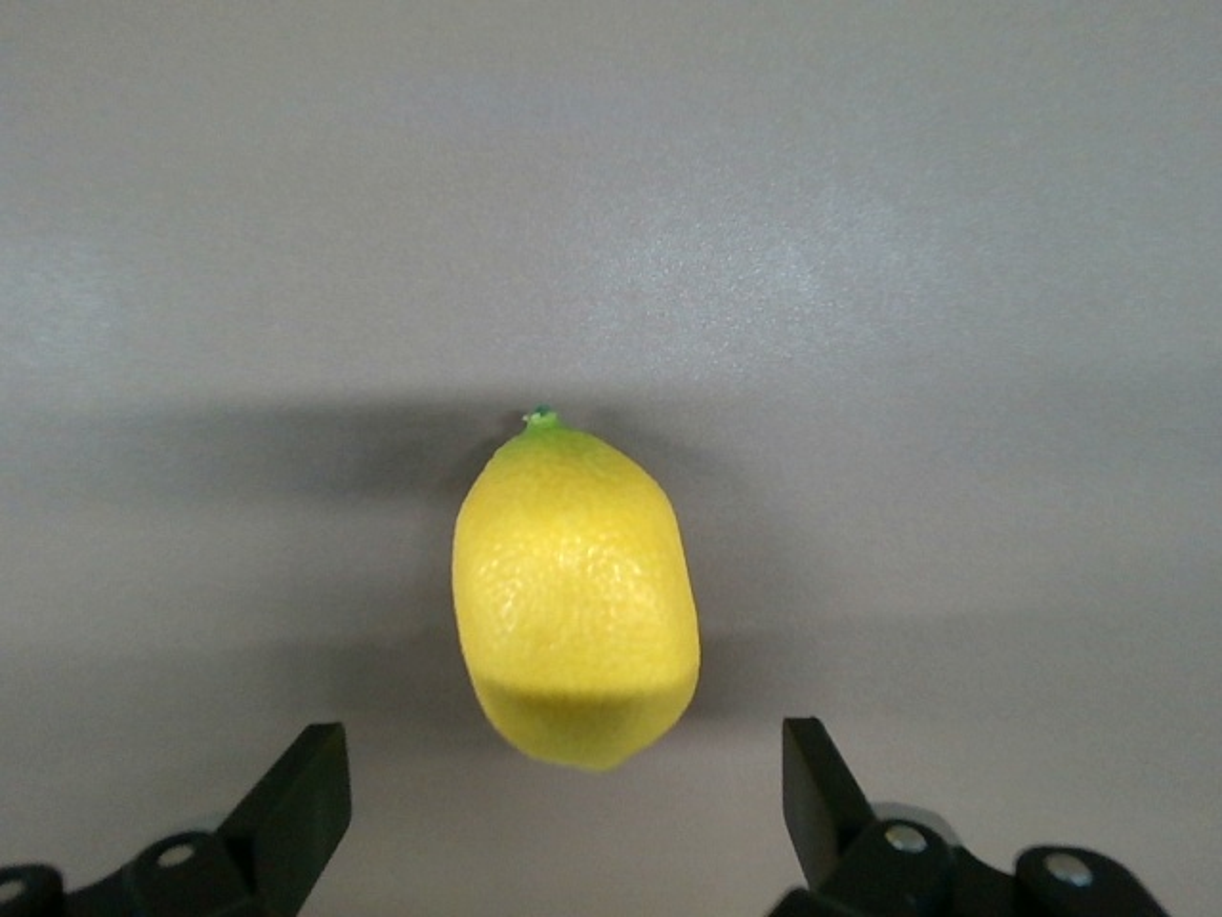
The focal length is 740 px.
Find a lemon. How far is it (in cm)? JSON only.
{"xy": [579, 639], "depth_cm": 15.9}
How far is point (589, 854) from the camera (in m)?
0.231
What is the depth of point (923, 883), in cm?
9.5
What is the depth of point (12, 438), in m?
0.213
